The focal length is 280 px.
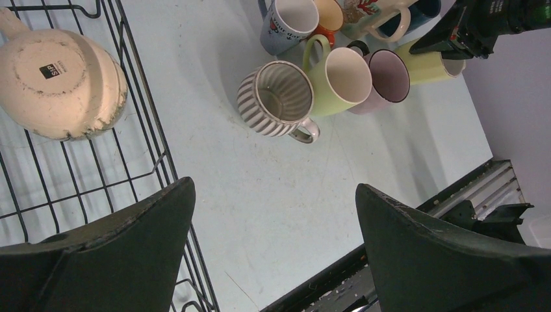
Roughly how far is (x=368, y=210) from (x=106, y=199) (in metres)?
0.318

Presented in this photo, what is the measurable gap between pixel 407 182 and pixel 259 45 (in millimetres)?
377

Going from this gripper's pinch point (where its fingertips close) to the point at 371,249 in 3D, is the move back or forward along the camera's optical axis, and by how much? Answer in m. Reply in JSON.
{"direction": "back", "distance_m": 0.024}

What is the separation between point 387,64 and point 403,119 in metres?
0.139

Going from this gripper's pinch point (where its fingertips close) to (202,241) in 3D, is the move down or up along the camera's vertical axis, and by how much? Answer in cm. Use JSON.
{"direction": "down", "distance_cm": 9.4}

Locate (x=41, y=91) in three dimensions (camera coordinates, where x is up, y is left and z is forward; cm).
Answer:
(5.3, 19.1, 22.4)

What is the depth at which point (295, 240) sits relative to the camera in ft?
1.396

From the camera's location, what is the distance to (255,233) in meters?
0.401

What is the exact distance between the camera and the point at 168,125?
37.3cm

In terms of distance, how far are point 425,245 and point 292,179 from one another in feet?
1.175

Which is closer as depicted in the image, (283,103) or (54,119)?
(54,119)

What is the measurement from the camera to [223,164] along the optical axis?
0.396 meters

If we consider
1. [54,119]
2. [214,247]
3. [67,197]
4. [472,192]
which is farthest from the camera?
[472,192]

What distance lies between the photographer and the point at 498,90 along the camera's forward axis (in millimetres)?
666

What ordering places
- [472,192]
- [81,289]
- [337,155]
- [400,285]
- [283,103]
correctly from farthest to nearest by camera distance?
[472,192], [337,155], [283,103], [400,285], [81,289]

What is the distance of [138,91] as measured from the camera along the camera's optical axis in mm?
359

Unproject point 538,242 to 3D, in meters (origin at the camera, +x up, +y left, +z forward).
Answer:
(-0.128, -0.394, 0.417)

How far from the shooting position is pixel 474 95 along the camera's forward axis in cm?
71.3

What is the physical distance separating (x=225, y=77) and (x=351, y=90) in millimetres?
188

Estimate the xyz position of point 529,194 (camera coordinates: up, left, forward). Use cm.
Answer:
(-9.2, -63.3, 69.4)

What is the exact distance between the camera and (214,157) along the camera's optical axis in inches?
15.44

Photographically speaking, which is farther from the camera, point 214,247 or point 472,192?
point 472,192

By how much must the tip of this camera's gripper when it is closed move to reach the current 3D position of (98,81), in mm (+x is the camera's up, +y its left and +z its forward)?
(85, 157, 97)

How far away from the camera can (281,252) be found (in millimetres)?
413

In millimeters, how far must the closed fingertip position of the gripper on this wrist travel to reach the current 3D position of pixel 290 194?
288

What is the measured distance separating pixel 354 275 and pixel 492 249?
43.8 cm

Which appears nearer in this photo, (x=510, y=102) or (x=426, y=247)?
(x=426, y=247)
